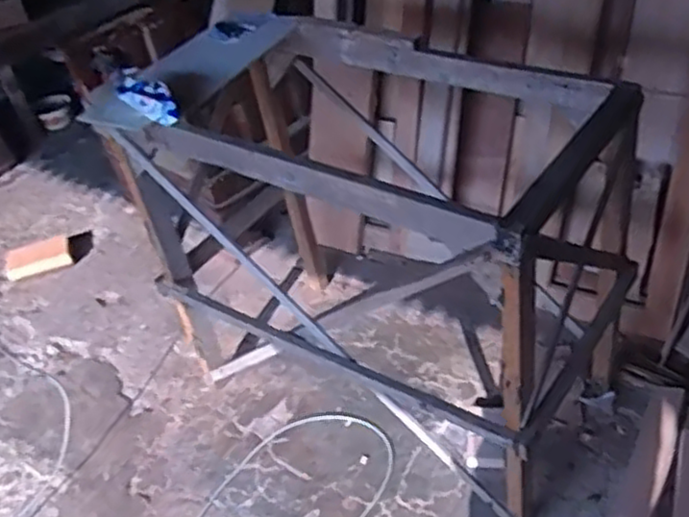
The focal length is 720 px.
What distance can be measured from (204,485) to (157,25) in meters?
1.67

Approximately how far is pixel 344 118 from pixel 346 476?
103.0cm

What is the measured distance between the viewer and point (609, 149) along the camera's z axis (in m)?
1.13

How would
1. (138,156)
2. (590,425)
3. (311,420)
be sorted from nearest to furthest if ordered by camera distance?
1. (138,156)
2. (590,425)
3. (311,420)

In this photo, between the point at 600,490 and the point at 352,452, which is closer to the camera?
the point at 600,490

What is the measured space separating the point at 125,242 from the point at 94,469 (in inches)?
35.66

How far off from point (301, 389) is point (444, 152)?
30.00 inches

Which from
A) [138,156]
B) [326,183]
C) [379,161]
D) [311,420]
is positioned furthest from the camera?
[379,161]

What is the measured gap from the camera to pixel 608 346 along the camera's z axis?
1568 mm

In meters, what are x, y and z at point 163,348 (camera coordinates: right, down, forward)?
(-0.488, 0.249, 2.032)

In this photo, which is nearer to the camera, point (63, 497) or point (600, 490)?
point (600, 490)

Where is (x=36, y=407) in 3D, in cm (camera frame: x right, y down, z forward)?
(-77.0, 38.0, 189.5)

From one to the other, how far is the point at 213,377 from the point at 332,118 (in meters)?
0.83

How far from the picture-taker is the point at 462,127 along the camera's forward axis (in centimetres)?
200.6

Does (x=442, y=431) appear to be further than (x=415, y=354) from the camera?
No

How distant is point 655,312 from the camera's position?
1693mm

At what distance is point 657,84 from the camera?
176.2cm

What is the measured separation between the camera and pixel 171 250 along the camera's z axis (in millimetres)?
1627

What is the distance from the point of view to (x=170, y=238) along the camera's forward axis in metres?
1.64

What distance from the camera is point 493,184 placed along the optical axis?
2084mm

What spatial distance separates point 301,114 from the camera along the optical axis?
2224 mm

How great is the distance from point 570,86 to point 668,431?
0.77m

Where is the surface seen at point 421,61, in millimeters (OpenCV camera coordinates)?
(150, -372, 1376)
